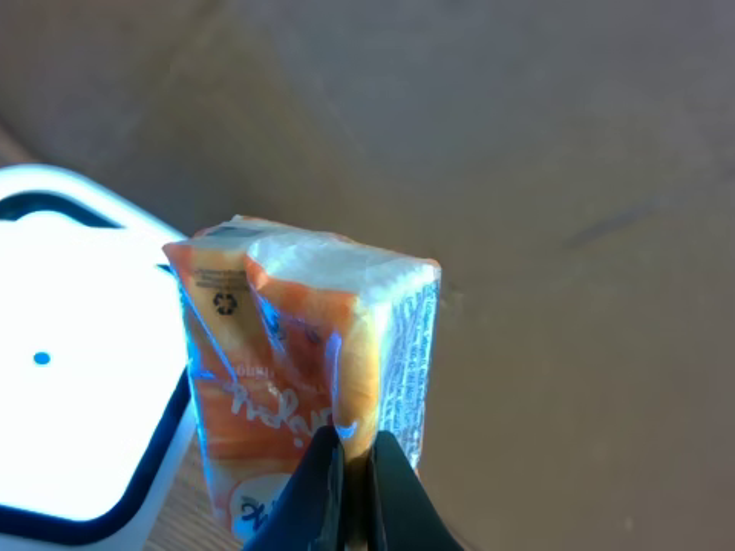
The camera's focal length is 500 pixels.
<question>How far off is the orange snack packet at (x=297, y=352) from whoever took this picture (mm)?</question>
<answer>93 millimetres.</answer>
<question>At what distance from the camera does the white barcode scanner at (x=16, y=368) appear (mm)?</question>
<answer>126 millimetres.</answer>
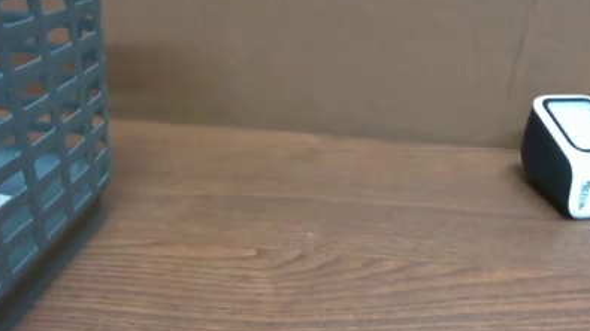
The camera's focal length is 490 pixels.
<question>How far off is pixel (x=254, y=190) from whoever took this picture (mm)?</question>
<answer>501 millimetres.</answer>
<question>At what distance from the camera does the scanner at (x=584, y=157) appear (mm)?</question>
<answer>430 millimetres.</answer>
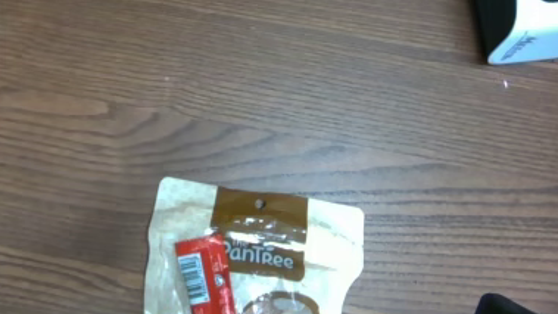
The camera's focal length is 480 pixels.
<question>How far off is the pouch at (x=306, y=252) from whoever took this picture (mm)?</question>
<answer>345 millimetres.</answer>
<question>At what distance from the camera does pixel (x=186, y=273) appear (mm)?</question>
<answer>318 millimetres.</answer>
